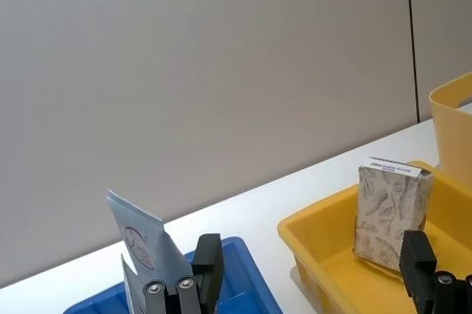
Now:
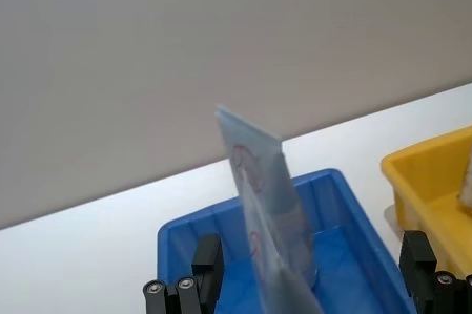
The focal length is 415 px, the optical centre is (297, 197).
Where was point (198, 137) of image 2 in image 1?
[106, 216]
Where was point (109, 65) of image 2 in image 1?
[6, 154]
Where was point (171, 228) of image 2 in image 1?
[74, 312]
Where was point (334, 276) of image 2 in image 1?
out of view
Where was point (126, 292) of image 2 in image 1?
out of view
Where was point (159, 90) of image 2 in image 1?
[61, 174]
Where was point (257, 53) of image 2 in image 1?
[159, 131]
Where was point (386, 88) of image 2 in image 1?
[289, 154]
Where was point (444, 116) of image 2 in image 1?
[344, 175]
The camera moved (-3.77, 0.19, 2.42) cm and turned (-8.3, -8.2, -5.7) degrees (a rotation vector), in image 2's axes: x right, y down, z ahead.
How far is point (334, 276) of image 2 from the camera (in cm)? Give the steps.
Match in image 1: out of view, so can't triangulate
Depth ≈ 37.9 cm
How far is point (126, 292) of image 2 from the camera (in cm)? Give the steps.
Match in image 1: out of view, so can't triangulate
Depth ≈ 41.1 cm
